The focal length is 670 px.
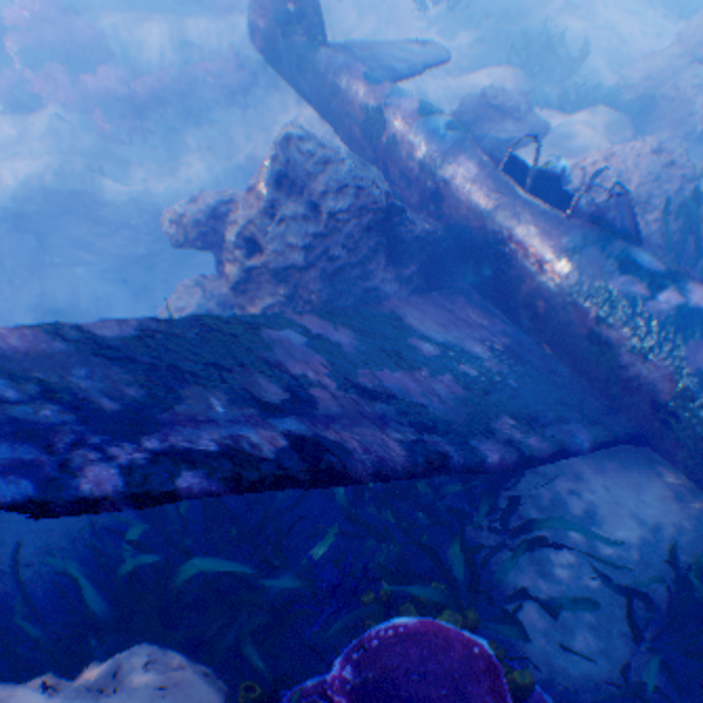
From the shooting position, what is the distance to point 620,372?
252 inches

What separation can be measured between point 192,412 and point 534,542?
279cm

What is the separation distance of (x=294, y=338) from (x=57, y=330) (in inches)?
73.8

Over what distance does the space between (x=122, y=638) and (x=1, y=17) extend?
1795 centimetres

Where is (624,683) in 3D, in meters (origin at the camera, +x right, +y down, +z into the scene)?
(1.91, 2.32, 4.32)

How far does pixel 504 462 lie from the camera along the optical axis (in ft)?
16.8

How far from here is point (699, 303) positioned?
20.2ft

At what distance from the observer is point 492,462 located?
16.5 ft

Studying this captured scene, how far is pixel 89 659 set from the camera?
172 inches

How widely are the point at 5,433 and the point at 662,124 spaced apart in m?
14.5

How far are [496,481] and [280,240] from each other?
130 inches

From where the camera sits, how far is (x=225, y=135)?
17.2m

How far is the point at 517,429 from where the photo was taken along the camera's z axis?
563 centimetres

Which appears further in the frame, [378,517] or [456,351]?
[456,351]

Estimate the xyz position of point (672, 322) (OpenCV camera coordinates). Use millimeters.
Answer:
(2969, -240, 6128)

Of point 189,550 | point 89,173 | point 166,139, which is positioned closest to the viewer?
point 189,550

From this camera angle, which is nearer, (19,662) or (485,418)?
(19,662)

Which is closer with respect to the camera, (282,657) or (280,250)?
(282,657)

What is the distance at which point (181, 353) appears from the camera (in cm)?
469

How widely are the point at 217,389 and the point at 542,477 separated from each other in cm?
322

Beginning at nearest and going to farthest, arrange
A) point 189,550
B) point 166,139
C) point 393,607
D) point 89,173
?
point 393,607, point 189,550, point 89,173, point 166,139

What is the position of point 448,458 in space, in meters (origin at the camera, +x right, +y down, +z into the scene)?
(0.69, 0.78, 4.66)

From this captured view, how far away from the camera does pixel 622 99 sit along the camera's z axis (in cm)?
1492
